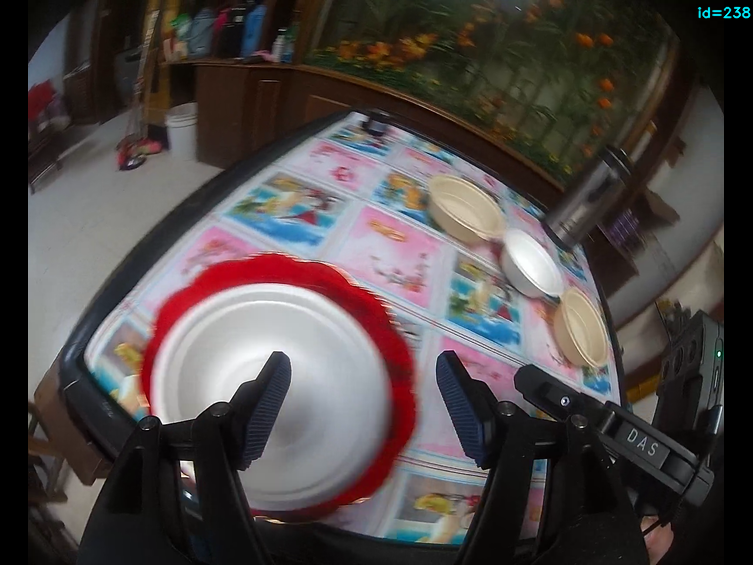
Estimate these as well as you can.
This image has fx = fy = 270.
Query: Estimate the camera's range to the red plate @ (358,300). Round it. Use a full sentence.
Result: The distance from the camera to the red plate @ (358,300) is 9 in.
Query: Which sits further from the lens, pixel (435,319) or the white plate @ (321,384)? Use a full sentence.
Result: As for the white plate @ (321,384) and pixel (435,319), the farther away is pixel (435,319).
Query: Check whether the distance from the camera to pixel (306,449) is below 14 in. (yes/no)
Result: yes
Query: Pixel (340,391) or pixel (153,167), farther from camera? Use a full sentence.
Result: Between pixel (153,167) and pixel (340,391), the one that lies farther from the camera is pixel (153,167).
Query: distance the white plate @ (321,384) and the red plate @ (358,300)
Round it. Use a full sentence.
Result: The vector from the white plate @ (321,384) to the red plate @ (358,300) has a length of 3 in.
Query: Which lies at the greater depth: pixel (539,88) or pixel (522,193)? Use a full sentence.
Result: Depth comparison of pixel (539,88) and pixel (522,193): the farther is pixel (539,88).
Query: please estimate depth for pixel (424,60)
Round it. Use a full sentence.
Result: Measured from the camera, pixel (424,60) is 37 in away.
